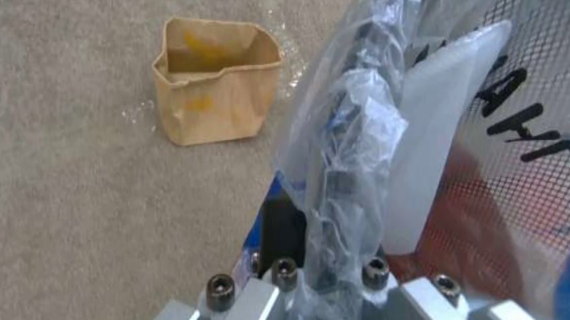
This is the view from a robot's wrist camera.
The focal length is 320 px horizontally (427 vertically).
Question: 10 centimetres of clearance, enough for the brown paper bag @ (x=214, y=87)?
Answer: no

